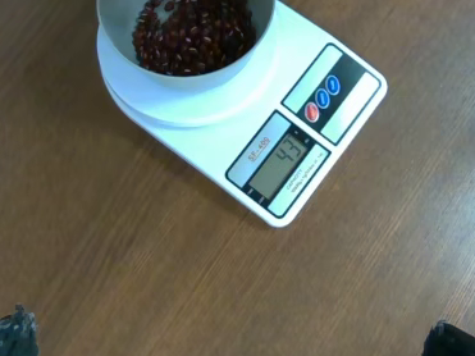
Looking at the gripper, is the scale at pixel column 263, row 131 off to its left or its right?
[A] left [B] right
[B] right
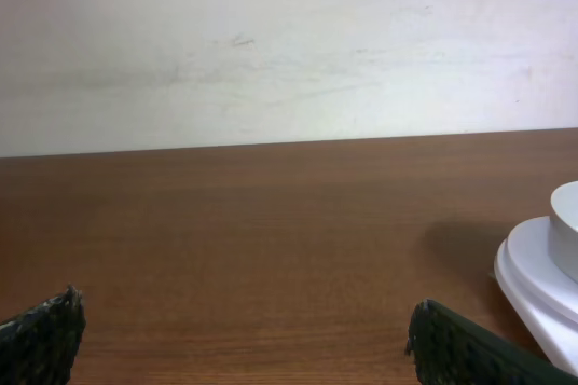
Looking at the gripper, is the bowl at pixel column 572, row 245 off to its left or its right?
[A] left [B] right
[B] right
